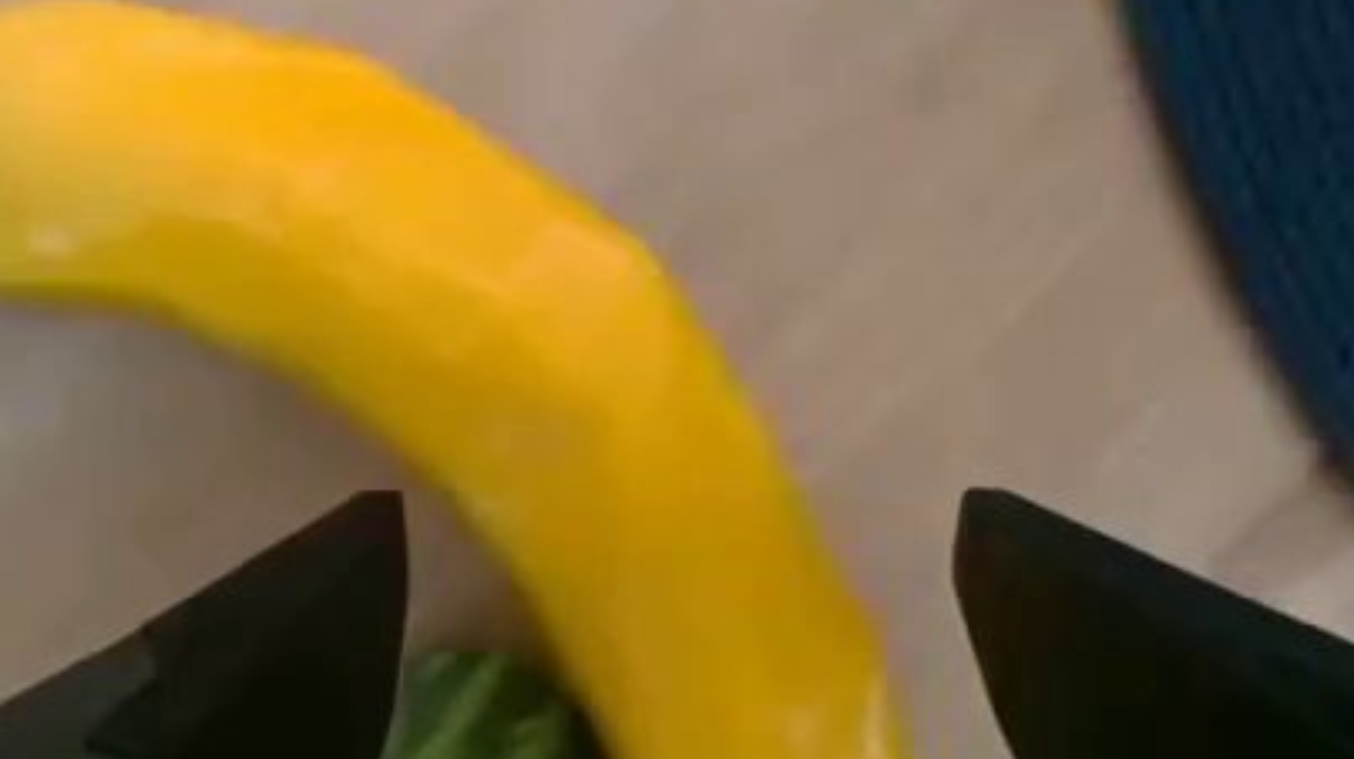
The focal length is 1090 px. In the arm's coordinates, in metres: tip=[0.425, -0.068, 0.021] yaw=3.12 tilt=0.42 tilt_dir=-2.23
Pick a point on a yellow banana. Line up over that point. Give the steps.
Yellow banana: pixel (495, 377)
Where the gripper would land: (673, 542)
Error right in the image ≈ -0.019 m
Error up in the image ≈ 0.017 m
Image right, in the arm's axes = (cos(yaw), sin(yaw)) = (cos(3.12), sin(3.12)) = (-1.000, 0.022)
Image up, in the arm's axes = (-sin(yaw), cos(yaw)) = (-0.022, -1.000)
Move = error right × image right + error up × image up = -0.019 × (-1.000, 0.022) + 0.017 × (-0.022, -1.000) = (0.019, -0.017) m
Target = tip + move = (0.425, -0.068) + (0.019, -0.017) = (0.444, -0.085) m
Distance to move = √(0.019² + (-0.017)²) = 0.025 m
Lined up before the move (within 0.02 m)? 0.025 ≥ 0.02, so no
